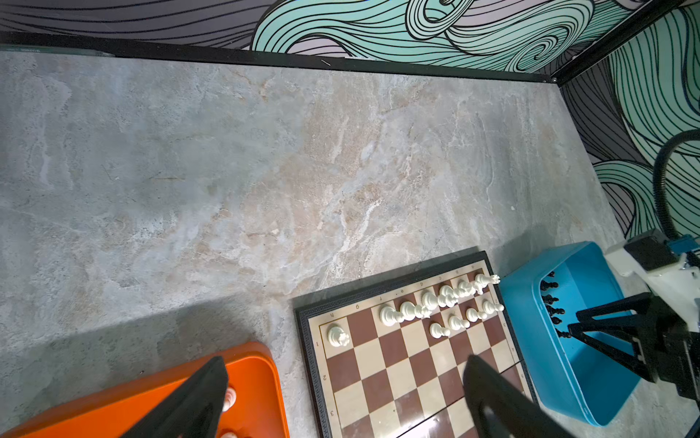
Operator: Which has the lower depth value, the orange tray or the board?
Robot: The orange tray.
